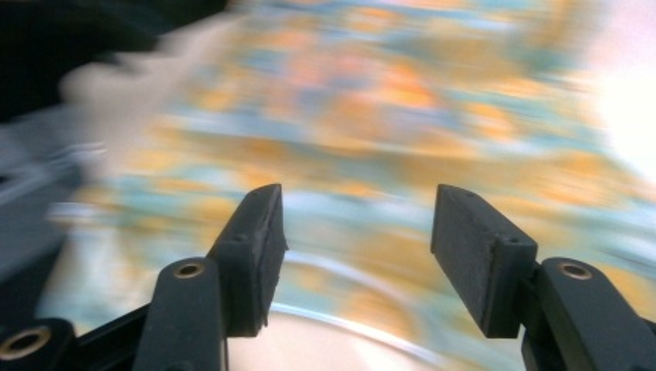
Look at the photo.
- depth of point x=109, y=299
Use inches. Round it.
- Approx. 9 in.
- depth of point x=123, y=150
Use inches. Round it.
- Approx. 11 in.
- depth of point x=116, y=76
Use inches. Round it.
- Approx. 14 in.
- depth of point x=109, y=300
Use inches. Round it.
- Approx. 9 in.
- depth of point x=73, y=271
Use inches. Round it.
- Approx. 9 in.
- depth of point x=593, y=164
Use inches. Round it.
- Approx. 9 in.
